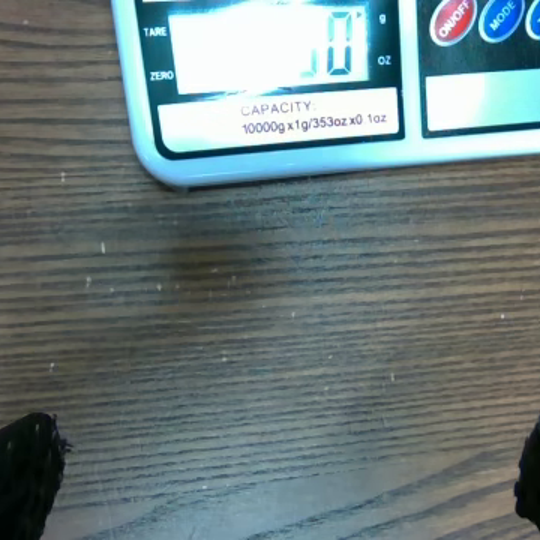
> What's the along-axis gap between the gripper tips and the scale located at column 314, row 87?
0.069 m
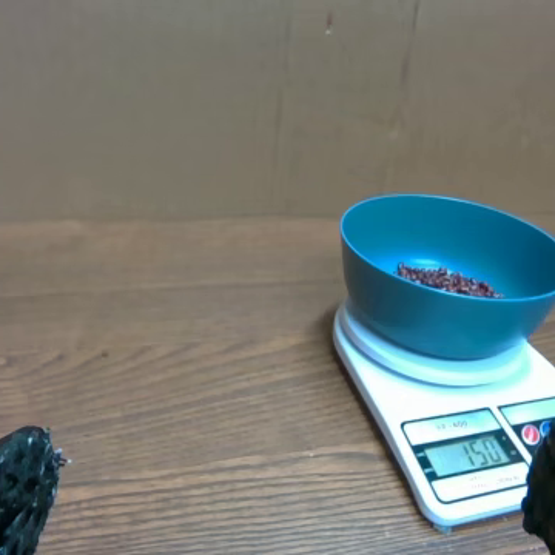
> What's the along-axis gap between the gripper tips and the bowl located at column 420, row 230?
0.346 m
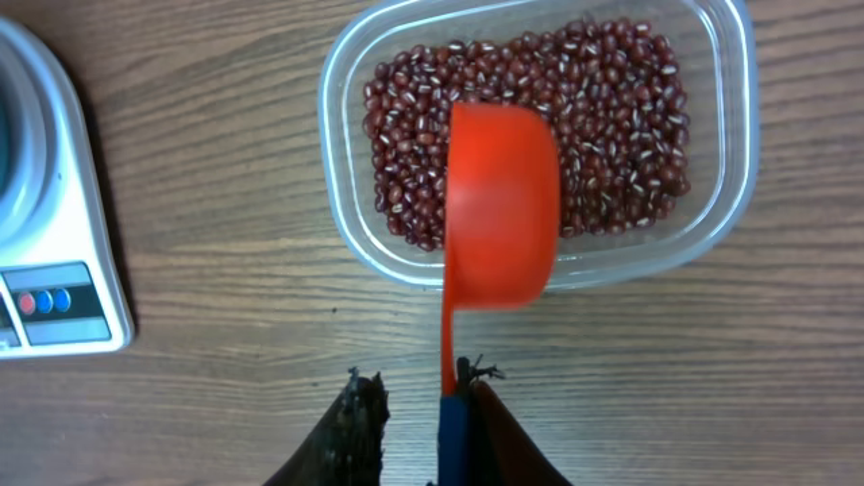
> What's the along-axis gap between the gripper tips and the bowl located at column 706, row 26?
0.101 m
